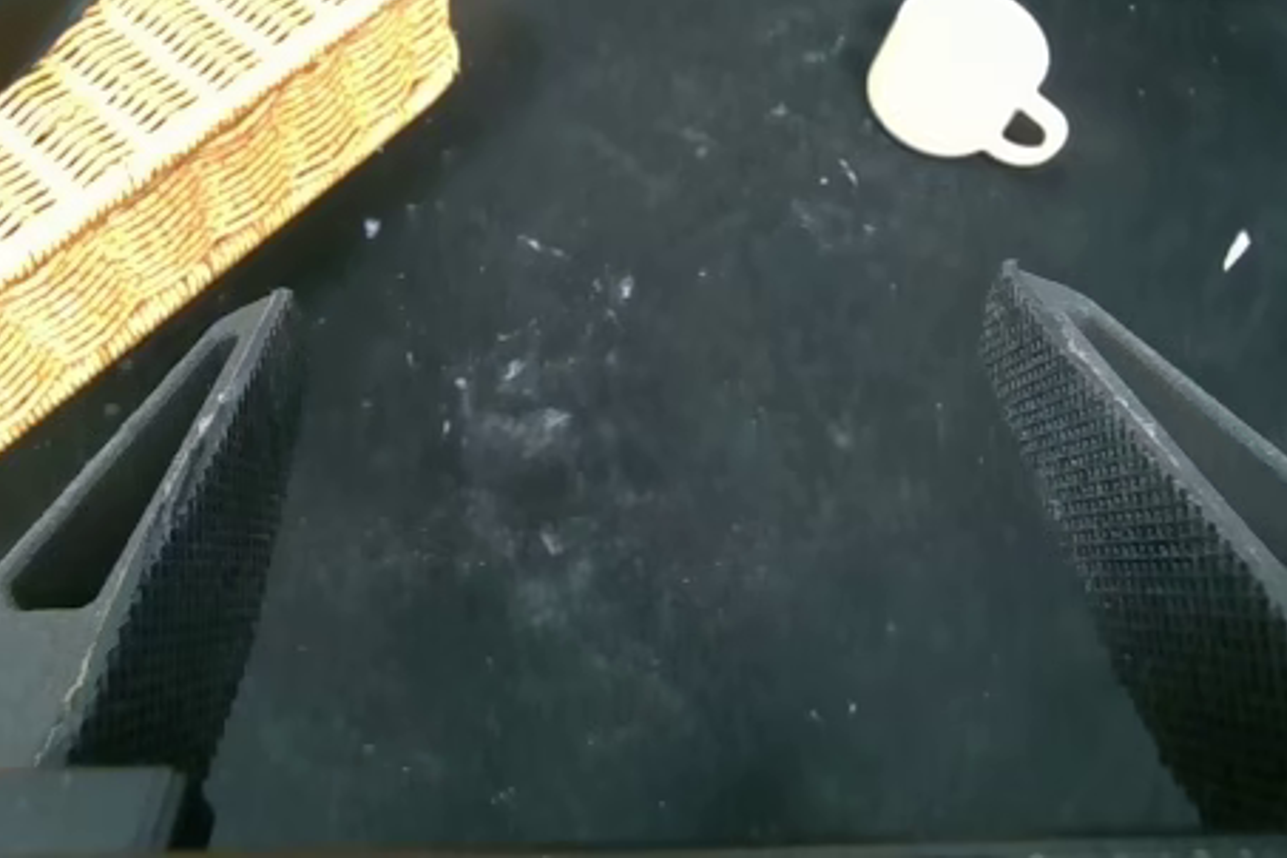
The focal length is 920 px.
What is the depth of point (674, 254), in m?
0.33
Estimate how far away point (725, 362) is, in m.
0.31
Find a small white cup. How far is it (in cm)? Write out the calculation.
Pixel: (961, 69)
Edges: (867, 73), (1046, 73)
Apparent span = 1046 - 867 = 179 px
Real span ≈ 6.2 cm
Depth = focal length × real span / apparent span = 920 × 6.2 / 179 = 31.9 cm
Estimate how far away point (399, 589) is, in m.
0.27
